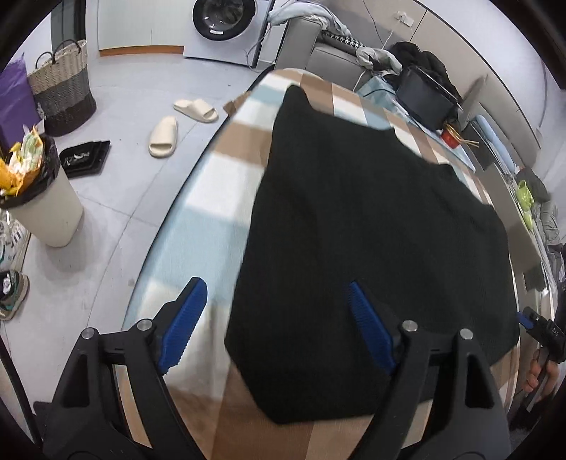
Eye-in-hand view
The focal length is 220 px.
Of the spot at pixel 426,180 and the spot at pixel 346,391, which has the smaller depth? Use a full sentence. The nearer to the camera, of the spot at pixel 426,180 and the spot at pixel 346,391, is the spot at pixel 346,391.
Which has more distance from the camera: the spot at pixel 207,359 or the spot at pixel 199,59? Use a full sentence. Between the spot at pixel 207,359 and the spot at pixel 199,59, the one that lies farther from the camera is the spot at pixel 199,59.
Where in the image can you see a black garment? 371,230
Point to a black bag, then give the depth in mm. 424,99, 620 mm
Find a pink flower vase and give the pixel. I can't spot any pink flower vase.
